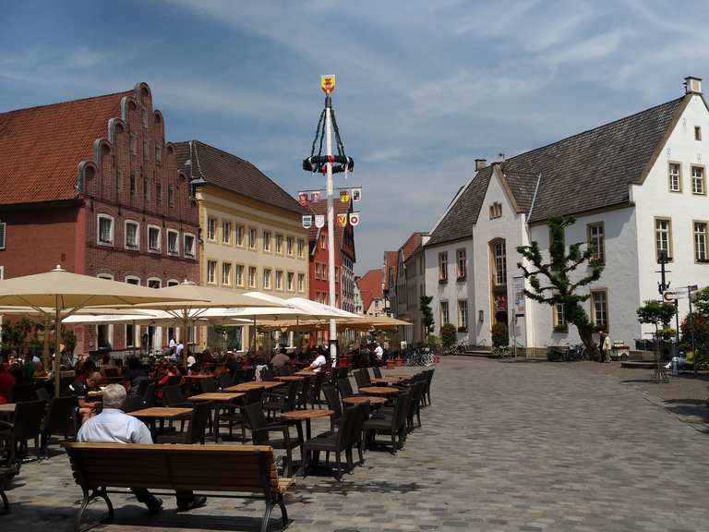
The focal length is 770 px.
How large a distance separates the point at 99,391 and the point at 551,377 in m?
18.3

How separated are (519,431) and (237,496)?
7.54m

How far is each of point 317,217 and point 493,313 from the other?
66.6ft

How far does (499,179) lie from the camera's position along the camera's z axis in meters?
48.0

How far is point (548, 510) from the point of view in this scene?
7.23m

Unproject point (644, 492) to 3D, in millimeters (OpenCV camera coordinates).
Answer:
(3034, 2368, 8047)

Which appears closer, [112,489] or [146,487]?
[146,487]

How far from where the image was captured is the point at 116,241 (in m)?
36.6

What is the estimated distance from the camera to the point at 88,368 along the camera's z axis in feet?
45.4

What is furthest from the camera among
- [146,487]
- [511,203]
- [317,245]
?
[317,245]

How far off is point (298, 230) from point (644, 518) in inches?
2013

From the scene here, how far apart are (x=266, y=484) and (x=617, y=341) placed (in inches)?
1398

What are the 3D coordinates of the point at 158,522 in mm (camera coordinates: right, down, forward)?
(-1754, 2291, 6887)

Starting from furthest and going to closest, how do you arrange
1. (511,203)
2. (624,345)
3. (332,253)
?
(511,203), (624,345), (332,253)

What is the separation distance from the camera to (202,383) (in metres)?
13.7

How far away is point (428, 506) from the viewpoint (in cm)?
738

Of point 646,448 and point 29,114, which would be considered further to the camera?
point 29,114

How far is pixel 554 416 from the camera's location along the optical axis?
50.4 feet

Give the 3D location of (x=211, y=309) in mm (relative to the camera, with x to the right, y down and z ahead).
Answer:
(-3579, 1100, 19328)

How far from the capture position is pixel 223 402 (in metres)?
12.5

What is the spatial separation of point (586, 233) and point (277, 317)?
2370 centimetres

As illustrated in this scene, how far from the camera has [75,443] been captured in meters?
6.52

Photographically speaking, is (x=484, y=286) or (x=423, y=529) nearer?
(x=423, y=529)
